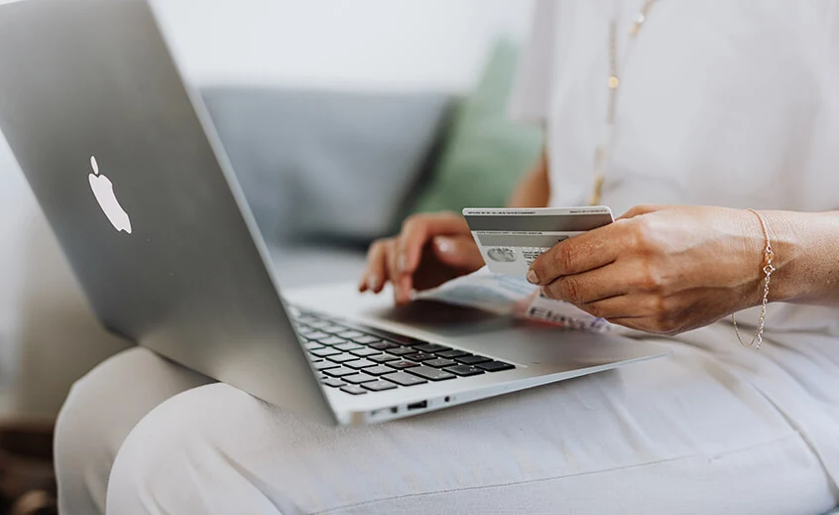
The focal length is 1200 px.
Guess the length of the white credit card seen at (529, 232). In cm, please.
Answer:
8.0 cm
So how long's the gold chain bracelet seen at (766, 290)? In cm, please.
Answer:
7.7 cm
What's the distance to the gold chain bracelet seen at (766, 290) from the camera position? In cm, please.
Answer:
70.6 cm
